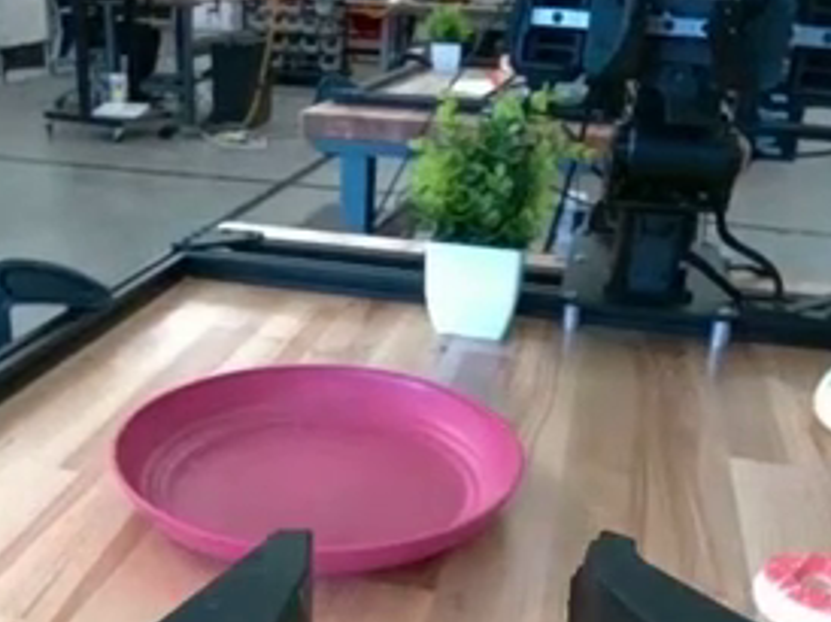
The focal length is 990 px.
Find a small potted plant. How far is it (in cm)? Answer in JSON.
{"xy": [489, 159], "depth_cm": 66.6}
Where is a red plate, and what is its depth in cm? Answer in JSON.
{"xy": [353, 453], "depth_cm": 52.5}
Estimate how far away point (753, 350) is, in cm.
70.9
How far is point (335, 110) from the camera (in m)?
1.914
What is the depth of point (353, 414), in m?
0.562
